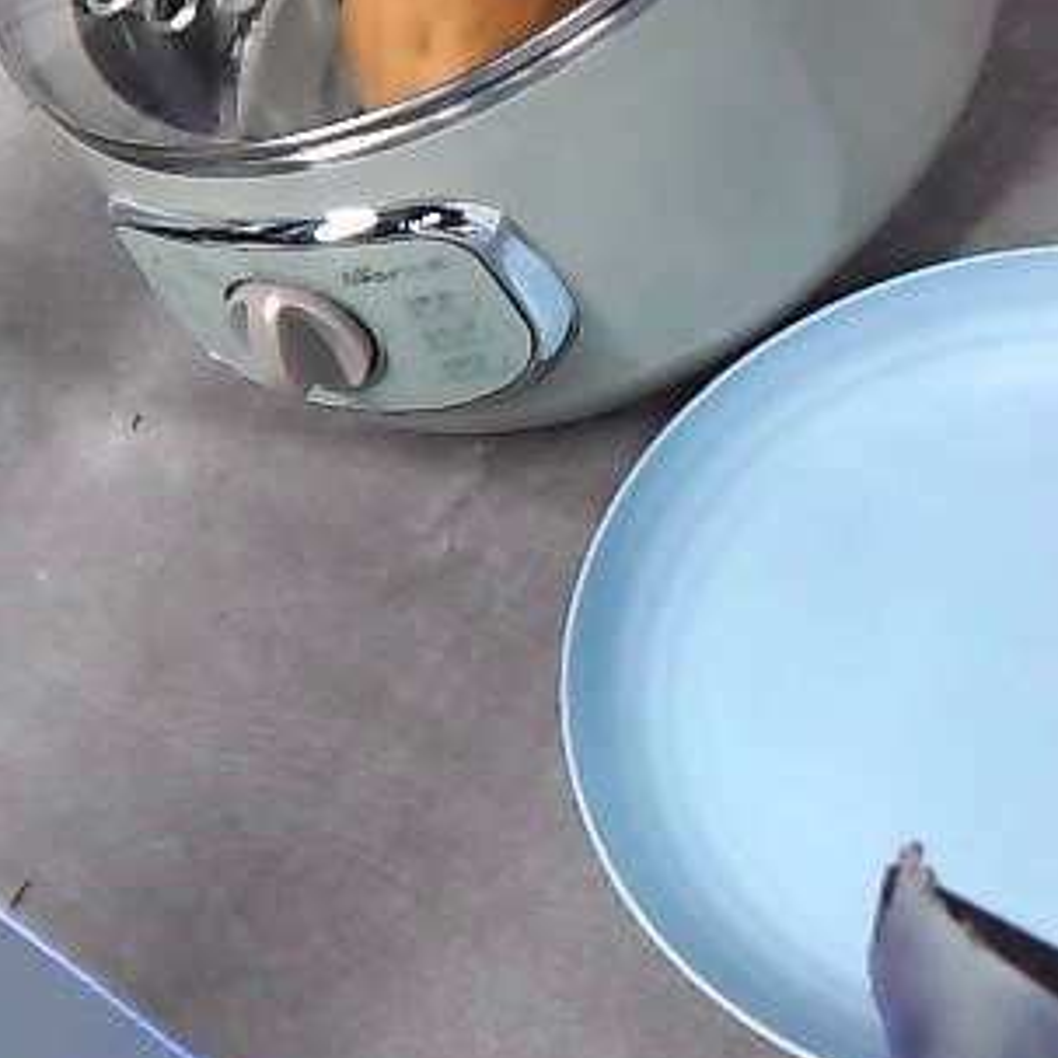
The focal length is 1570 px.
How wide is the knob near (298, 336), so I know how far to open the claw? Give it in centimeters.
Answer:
About 3.8 cm
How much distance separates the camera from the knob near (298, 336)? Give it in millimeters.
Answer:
About 381 mm
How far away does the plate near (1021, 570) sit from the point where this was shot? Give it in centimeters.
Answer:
About 36.5 cm
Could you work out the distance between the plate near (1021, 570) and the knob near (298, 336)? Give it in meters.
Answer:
About 0.177 m
